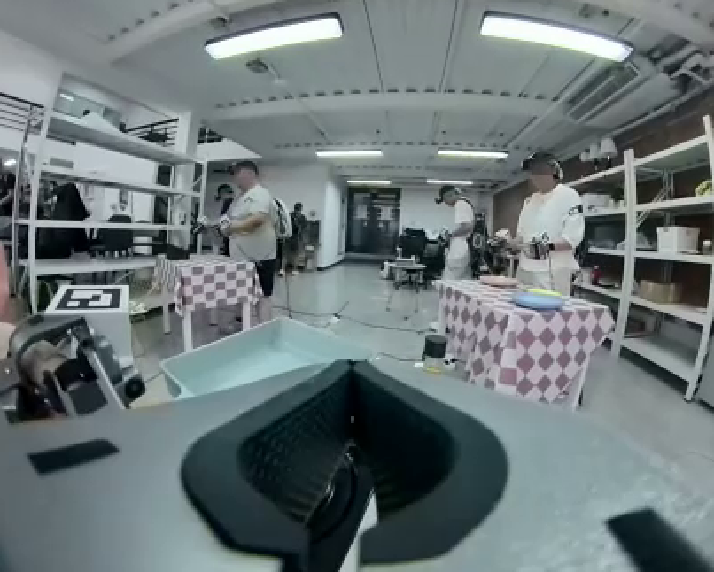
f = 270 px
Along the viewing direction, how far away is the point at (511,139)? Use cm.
Close to 390 cm.

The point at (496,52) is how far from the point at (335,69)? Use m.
roughly 1.79 m

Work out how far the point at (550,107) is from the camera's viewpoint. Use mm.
It's 2525 mm away.

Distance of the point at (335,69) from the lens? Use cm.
About 244 cm.

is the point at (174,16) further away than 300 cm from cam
no

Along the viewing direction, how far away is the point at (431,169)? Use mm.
Approximately 5247 mm.

